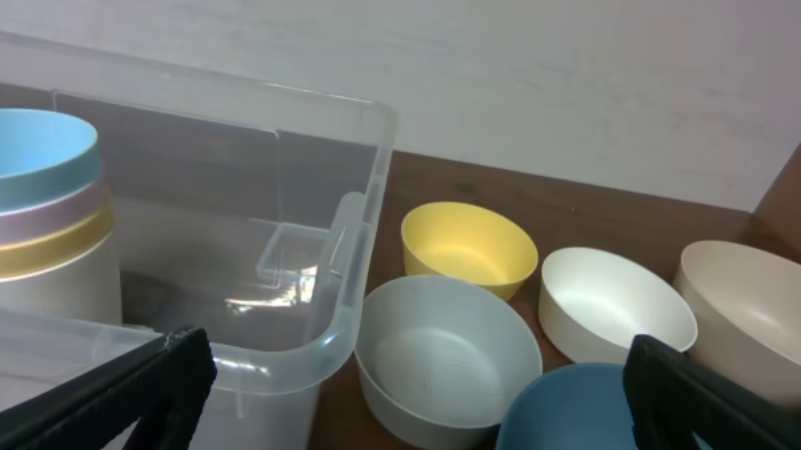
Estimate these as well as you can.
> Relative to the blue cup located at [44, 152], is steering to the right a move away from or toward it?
away from
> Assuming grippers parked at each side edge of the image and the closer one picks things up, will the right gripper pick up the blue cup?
no
